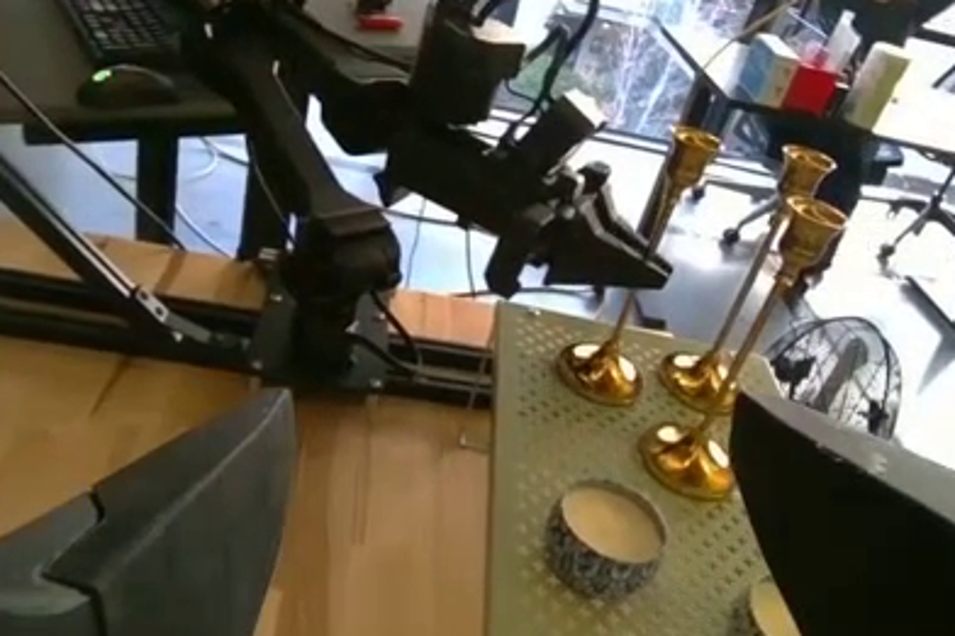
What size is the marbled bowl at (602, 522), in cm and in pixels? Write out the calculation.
True size ≈ 6.4 cm
Edges: (546, 539), (666, 539)
Size in pixels = 666 - 546 = 120 px
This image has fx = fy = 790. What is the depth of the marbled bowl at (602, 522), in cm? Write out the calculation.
Distance = focal length × true size / size in pixels = 790 × 6.4 / 120 = 42.1 cm
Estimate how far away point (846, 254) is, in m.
3.552
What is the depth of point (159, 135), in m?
1.038
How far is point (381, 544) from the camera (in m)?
0.605
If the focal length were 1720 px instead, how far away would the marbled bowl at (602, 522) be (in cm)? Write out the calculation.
Distance = focal length × true size / size in pixels = 1720 × 6.4 / 120 = 91.7 cm
